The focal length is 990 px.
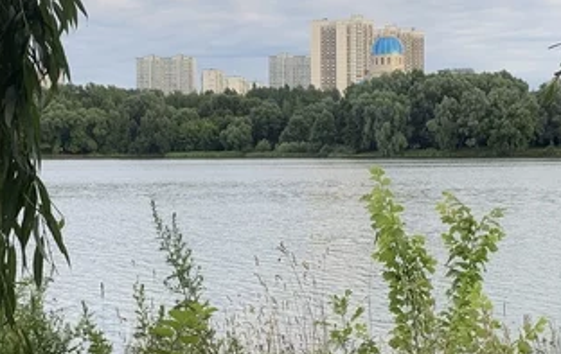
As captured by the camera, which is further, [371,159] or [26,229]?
[371,159]

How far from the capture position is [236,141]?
44843 mm

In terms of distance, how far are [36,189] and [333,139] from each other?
38.0 metres

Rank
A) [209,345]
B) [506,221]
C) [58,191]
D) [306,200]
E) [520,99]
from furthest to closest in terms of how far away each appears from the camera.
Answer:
[58,191], [306,200], [506,221], [520,99], [209,345]

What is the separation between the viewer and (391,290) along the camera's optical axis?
734 cm

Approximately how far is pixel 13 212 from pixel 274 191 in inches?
1098

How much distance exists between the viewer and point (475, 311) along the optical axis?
7.19 meters

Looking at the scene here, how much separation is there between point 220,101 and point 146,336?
114 ft

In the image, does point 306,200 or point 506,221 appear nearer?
point 506,221

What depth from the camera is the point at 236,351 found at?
273 inches

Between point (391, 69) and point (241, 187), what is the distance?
300 inches

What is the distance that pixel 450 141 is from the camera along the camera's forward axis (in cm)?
1646

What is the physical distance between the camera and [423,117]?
21270 mm

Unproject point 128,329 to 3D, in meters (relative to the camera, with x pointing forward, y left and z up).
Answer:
(9.79, 1.44, -1.45)

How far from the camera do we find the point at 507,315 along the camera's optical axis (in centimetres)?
1024

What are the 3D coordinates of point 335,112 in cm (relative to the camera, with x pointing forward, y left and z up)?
(4077, -226, 266)

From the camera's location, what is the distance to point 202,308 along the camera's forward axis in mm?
6773

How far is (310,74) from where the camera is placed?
45.0m

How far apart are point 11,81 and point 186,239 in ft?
49.9

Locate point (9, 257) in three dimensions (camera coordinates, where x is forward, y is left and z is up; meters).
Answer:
(2.63, 0.69, -0.20)

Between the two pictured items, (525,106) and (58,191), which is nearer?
(525,106)

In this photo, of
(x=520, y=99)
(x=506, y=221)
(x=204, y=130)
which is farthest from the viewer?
(x=204, y=130)

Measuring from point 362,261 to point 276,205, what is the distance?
11.0 metres
